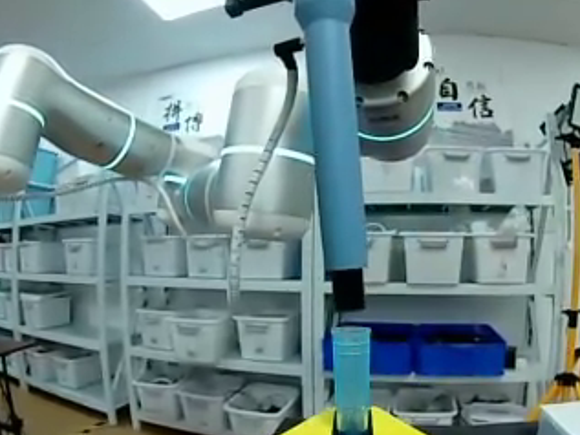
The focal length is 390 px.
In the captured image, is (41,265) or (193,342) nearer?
(193,342)

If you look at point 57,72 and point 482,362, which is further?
point 482,362

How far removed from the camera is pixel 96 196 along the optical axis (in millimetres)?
2398

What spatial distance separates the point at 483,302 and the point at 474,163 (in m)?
0.86

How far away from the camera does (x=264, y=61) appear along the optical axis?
269.3 cm

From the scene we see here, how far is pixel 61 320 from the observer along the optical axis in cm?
266.1

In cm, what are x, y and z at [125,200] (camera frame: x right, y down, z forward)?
(-103.3, -13.4, 226.6)

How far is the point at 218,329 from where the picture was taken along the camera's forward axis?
189.3 cm

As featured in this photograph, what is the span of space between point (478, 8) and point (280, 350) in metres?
2.32

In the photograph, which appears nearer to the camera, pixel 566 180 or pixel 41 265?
pixel 566 180

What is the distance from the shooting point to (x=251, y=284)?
1.90 metres

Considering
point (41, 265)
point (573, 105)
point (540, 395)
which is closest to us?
point (573, 105)

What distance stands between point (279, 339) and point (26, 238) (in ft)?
9.25

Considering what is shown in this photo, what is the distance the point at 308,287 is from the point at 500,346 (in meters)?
0.94

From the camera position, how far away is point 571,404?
1.352ft

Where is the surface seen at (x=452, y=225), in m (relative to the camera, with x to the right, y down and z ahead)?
(0.885, 0.031, 1.982)

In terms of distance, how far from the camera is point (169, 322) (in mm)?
1897

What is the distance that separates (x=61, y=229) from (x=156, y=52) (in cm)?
170.4

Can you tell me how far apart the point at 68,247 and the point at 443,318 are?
2.46 meters

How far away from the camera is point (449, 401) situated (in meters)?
1.73

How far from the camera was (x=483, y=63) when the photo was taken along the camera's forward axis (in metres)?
2.20

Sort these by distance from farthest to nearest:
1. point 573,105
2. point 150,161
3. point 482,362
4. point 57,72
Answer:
point 482,362, point 573,105, point 150,161, point 57,72

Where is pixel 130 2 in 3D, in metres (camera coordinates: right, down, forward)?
(-1.079, -1.410, 2.081)
